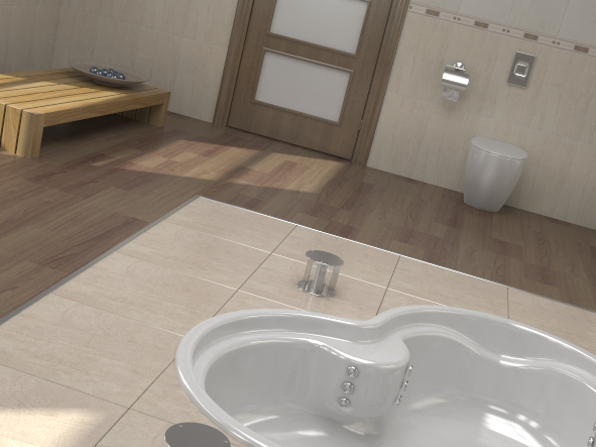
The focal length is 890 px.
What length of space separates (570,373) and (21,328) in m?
2.02

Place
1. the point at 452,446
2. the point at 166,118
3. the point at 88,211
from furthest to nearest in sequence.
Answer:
1. the point at 166,118
2. the point at 88,211
3. the point at 452,446

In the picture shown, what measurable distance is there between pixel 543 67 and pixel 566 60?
0.45ft

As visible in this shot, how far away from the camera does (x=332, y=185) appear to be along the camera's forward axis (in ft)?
16.7

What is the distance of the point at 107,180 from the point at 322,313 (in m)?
1.45

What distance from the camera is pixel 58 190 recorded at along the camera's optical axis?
152 inches

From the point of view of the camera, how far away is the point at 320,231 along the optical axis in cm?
418

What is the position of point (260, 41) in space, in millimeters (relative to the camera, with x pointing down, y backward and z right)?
(-1177, -5774, -242)

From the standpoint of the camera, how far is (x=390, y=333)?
3.33 meters

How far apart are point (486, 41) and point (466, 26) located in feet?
0.50

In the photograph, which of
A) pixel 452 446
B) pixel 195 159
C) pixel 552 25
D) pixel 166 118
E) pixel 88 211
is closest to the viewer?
pixel 452 446

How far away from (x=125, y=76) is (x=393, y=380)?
3062mm

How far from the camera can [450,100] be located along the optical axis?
5587 millimetres

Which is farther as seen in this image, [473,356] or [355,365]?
[473,356]

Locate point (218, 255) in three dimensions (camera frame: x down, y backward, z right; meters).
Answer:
(0.13, -3.55, -0.32)

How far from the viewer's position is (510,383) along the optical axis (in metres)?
3.55

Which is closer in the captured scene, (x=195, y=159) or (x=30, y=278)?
(x=30, y=278)

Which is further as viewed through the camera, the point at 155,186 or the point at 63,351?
the point at 155,186

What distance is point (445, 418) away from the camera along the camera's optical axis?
139 inches

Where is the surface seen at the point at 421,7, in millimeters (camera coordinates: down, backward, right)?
(-1327, -5491, 756)

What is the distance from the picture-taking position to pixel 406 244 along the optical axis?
4.32m

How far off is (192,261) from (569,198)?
9.88 feet

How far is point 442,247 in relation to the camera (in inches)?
174
